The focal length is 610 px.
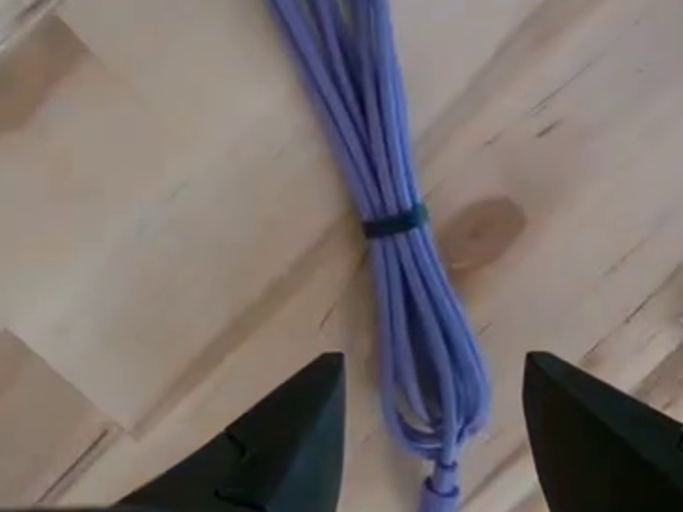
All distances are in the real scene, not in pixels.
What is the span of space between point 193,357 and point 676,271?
0.136 meters

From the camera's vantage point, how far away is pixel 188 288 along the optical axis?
158 millimetres

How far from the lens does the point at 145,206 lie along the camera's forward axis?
15.4cm

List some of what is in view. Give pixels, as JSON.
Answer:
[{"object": "bundled purple cable", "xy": [393, 243]}]

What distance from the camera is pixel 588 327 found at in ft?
0.548

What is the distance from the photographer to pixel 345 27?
15.0 centimetres

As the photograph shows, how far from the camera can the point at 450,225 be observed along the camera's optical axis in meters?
0.161

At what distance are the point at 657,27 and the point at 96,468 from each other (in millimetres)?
189

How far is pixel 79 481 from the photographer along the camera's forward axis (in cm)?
16.1

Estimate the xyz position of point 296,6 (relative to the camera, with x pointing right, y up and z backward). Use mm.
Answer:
(-10, 60, -148)

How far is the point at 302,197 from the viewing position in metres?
0.157

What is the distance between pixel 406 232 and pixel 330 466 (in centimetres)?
7.7

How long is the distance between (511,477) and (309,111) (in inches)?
4.59

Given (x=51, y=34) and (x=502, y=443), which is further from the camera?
(x=502, y=443)

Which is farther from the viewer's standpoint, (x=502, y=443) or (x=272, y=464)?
(x=502, y=443)

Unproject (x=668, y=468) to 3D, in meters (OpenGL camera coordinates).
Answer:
(0.035, -0.023, -0.061)

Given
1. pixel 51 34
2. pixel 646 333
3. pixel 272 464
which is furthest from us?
pixel 646 333

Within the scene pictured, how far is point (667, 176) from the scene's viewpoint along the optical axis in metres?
0.163
